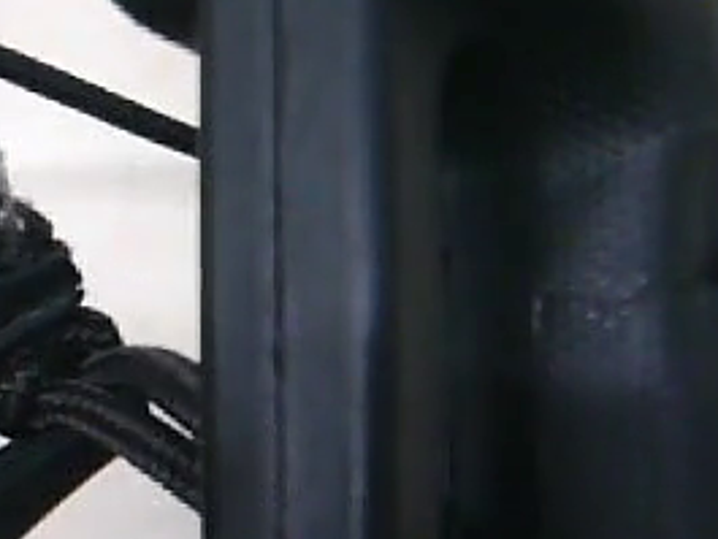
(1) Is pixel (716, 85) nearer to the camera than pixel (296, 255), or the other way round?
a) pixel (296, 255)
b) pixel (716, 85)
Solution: a) pixel (296, 255)
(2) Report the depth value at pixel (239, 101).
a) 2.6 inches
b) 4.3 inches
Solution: b) 4.3 inches
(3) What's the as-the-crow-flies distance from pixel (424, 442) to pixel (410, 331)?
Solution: 0.4 inches
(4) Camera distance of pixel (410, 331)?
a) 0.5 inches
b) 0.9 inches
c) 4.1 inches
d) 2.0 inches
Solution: c) 4.1 inches
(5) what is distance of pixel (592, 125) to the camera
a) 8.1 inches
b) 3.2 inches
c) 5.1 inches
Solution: c) 5.1 inches
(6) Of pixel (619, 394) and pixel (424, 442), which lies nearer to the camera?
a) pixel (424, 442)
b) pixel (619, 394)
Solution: a) pixel (424, 442)
